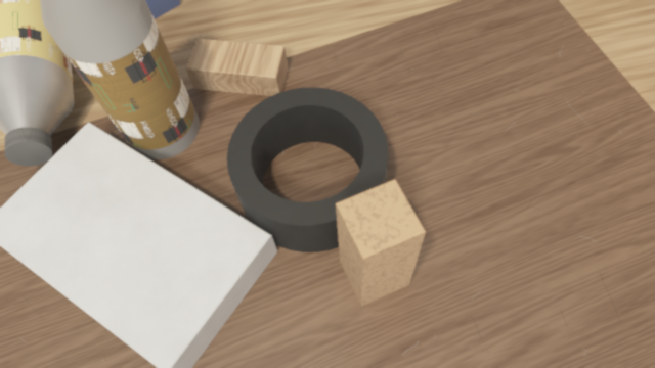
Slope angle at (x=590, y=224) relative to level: 0°
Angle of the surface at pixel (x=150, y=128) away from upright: 0°
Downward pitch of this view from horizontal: 62°
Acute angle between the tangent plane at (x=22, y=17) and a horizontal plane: 24°
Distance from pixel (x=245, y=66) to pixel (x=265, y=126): 0.08 m
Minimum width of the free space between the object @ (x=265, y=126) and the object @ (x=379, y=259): 0.01 m
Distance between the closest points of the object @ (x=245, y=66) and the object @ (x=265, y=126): 0.03 m
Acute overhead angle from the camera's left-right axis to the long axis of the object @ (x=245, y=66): 9°
